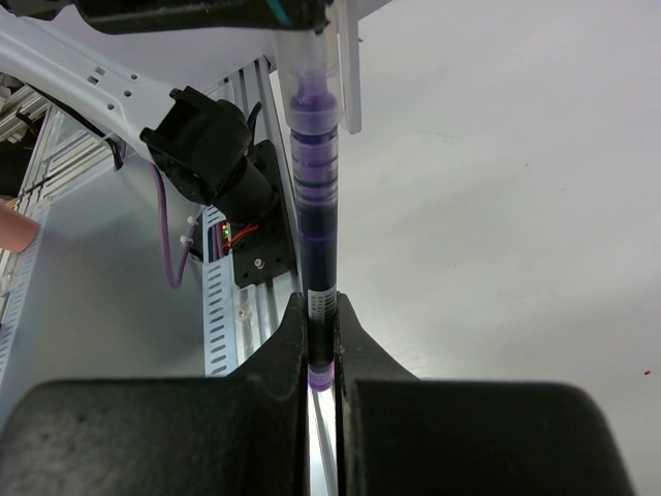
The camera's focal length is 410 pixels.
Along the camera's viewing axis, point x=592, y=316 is 27.5 cm out.
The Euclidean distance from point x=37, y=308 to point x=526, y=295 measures 64.4 cm.
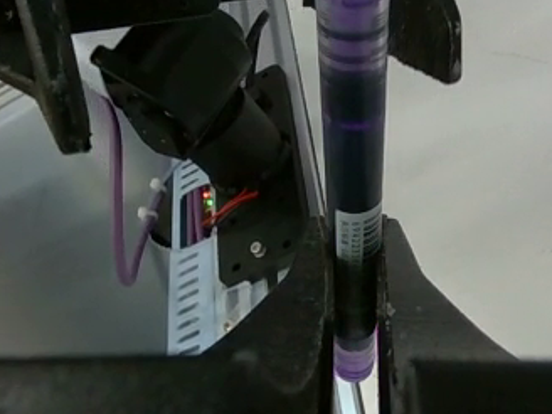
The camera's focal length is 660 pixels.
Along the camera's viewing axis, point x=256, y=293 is 44.8 cm out.
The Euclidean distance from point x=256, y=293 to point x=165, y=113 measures 13.2 cm.
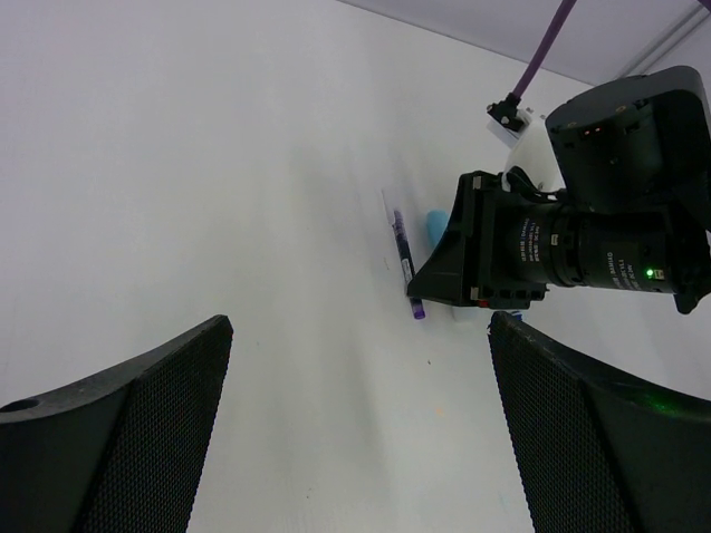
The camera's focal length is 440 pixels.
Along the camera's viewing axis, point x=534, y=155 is 31.4 cm out.
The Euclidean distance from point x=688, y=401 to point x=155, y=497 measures 10.7 cm.
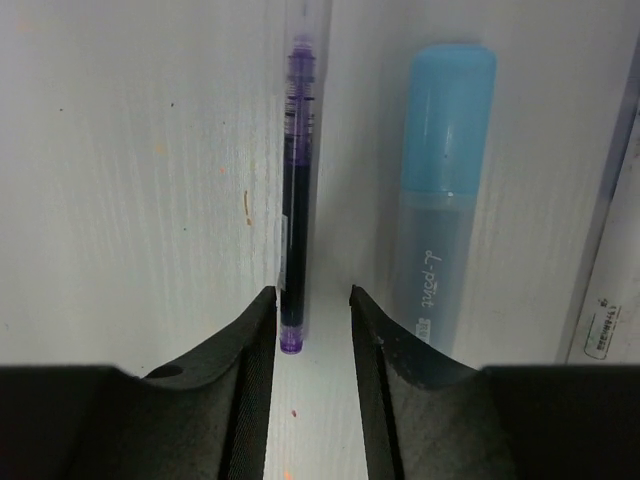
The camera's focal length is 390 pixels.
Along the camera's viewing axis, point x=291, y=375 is 17.2 cm out.
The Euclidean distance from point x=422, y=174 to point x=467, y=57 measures 3.4 cm.
